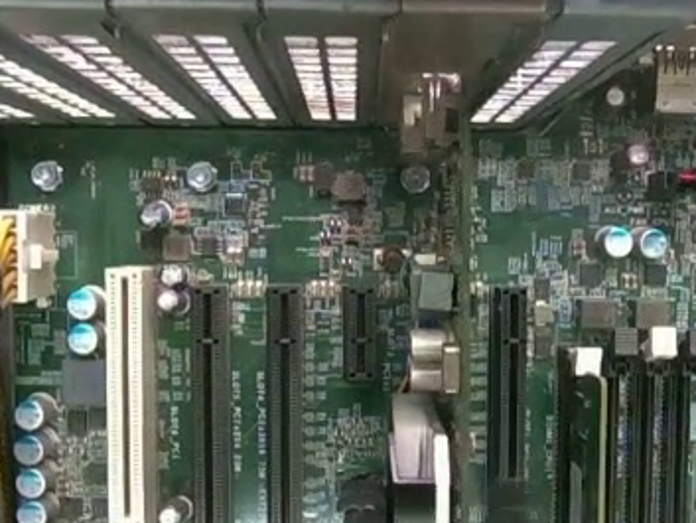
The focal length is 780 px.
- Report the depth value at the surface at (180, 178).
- 0.217 metres
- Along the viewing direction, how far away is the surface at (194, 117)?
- 0.202 metres
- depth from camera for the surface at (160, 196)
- 0.217 metres
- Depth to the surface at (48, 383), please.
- 0.218 metres
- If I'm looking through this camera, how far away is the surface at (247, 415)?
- 0.217 metres
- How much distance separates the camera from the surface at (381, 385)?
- 0.217 metres
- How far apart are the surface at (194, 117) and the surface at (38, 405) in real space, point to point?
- 0.088 metres
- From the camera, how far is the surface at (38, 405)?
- 0.211 metres
